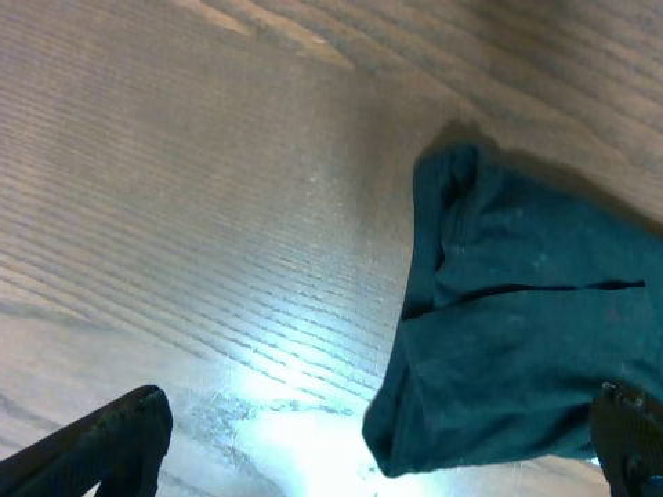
Tell me how far the end effector's fingertips are from the black garment near (561,304). Tell me briefly.
Answer:
Close to 18.2 centimetres.
